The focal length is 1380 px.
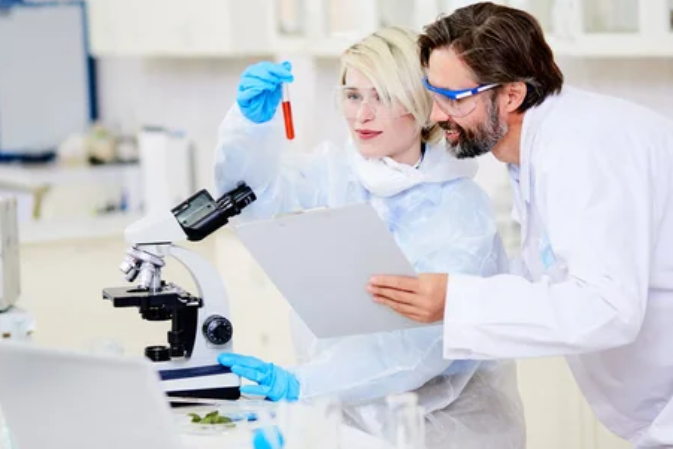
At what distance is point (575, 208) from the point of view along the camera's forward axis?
2.10 meters

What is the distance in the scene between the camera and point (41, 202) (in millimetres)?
5975

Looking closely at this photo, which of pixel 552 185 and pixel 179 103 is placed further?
pixel 179 103

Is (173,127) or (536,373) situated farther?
(173,127)

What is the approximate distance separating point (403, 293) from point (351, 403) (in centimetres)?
41

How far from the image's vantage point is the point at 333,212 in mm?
2232

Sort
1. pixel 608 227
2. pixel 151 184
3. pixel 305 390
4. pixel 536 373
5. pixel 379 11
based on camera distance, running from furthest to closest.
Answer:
pixel 151 184 > pixel 379 11 > pixel 536 373 > pixel 305 390 > pixel 608 227

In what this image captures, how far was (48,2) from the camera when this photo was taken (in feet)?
21.3

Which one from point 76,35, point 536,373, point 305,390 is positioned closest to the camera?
point 305,390

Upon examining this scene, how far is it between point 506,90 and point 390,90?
1.33ft

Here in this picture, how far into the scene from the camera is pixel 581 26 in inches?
127

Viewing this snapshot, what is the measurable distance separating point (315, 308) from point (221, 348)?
18cm

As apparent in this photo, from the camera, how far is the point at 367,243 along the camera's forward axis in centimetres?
229

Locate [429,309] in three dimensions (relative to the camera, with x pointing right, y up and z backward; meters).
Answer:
(0.15, -0.14, -2.27)

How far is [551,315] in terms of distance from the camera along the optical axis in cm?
211

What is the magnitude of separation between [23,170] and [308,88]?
5.77 ft

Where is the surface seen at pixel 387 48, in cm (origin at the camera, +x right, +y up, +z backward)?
(10, 35, -270)

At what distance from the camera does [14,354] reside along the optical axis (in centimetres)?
190

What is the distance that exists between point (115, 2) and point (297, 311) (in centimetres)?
341

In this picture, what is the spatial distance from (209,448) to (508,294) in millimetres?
525

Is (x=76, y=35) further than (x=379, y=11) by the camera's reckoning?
Yes

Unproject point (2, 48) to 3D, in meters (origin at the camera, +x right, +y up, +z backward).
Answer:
(-1.55, 0.82, -6.34)

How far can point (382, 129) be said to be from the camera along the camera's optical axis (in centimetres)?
272
